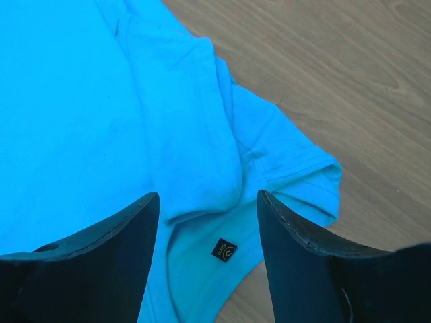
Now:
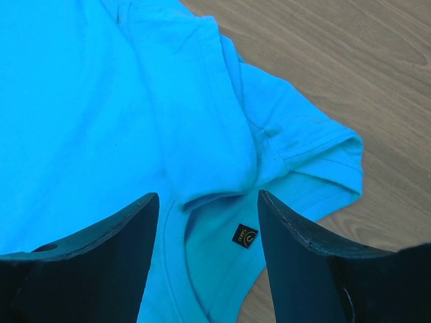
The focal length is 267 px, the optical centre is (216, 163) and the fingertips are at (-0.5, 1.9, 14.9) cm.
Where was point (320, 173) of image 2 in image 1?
[301, 196]
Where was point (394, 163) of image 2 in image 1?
[367, 178]
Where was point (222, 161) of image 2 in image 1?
[207, 178]
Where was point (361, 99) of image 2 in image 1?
[338, 117]
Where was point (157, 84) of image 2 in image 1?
[149, 99]
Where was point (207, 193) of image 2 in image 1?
[193, 210]
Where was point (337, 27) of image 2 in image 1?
[319, 49]
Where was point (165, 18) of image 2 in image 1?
[163, 35]
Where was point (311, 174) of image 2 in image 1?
[292, 196]
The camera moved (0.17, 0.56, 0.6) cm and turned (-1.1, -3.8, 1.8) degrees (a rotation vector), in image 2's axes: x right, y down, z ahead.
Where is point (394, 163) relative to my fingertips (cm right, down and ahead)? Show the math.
Same point in image 1: (367, 178)
Lens distortion: small
Without the rotation = (367, 178) rotated by (1.1, 3.8, -1.8) degrees = (392, 168)
Disparity in y = 168 - 163 = 5 px, too small to triangulate
Depth by eye ≈ 22.7 cm
Right of the camera ≈ 15.3 cm
Down from the camera ≈ 0.0 cm
From the fingertips = (right, down, depth) - fingertips = (15.3, 0.0, 22.7) - (-0.5, 1.9, 14.9) = (15.8, -1.9, 7.8) cm
Is that point where the fingertips would close? no
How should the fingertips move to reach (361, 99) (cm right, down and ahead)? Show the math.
Same point in image 1: (338, 117)
Lens distortion: small
Without the rotation = (338, 117) rotated by (1.1, 3.8, -1.8) degrees = (359, 106)
Disparity in y = 106 - 99 = 7 px, too small to triangulate
Depth by eye ≈ 23.5 cm
Right of the camera ≈ 12.9 cm
Down from the camera ≈ -5.7 cm
From the fingertips = (right, down, depth) - fingertips = (12.9, -5.7, 23.5) - (-0.5, 1.9, 14.9) = (13.4, -7.6, 8.6) cm
Is that point where the fingertips would close? no
